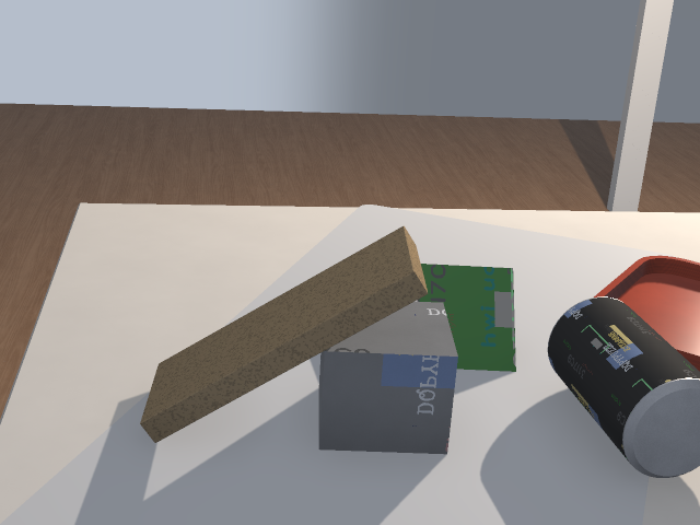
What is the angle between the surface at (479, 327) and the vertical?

44°

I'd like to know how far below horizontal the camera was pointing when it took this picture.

22°

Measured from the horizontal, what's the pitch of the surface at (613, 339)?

29°

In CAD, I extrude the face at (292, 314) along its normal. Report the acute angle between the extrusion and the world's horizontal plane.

56°

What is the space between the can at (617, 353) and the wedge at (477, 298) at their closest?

1.2 in

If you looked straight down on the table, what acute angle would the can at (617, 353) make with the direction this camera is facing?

13°

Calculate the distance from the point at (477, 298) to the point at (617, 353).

5.5 in

